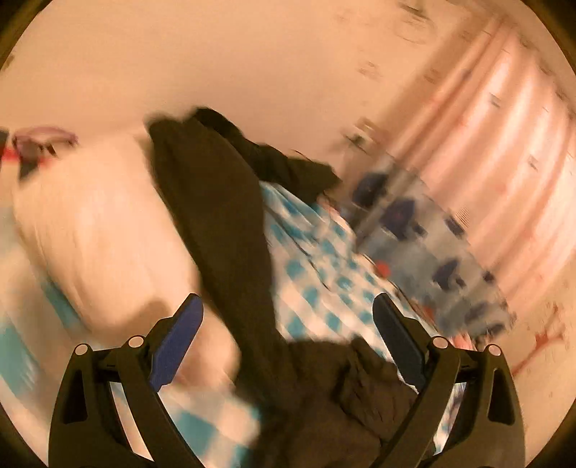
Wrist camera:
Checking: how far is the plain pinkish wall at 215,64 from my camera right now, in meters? 0.334 m from the camera.
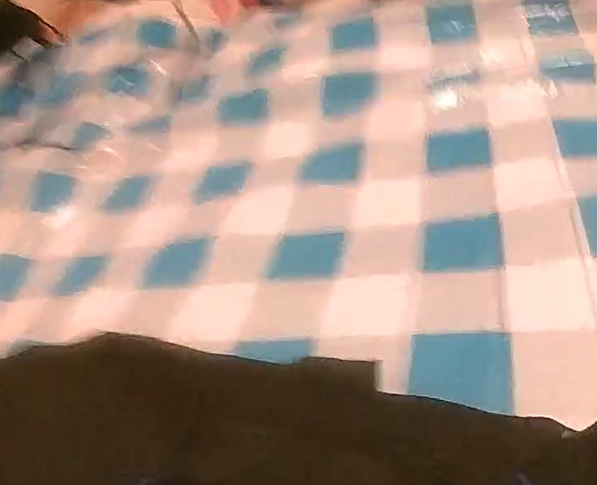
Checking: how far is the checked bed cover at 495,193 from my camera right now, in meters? 0.353 m from the camera.
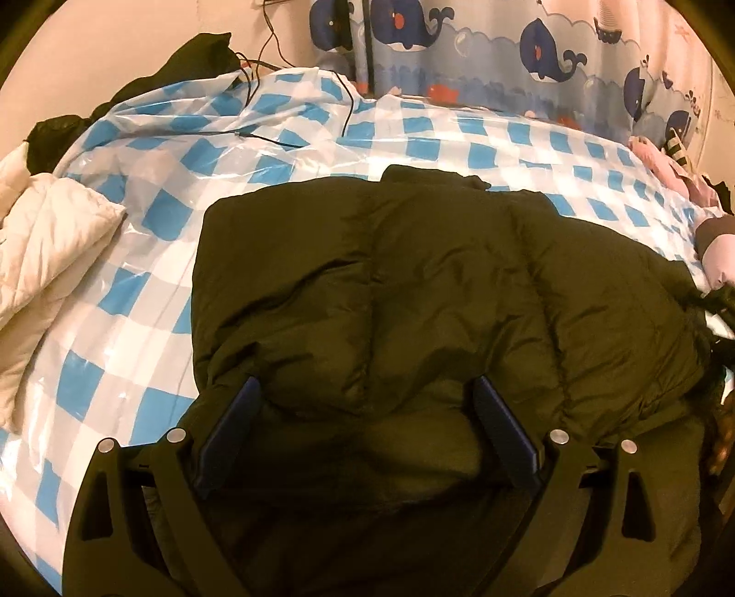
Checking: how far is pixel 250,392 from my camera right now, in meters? 0.100 m from the camera.
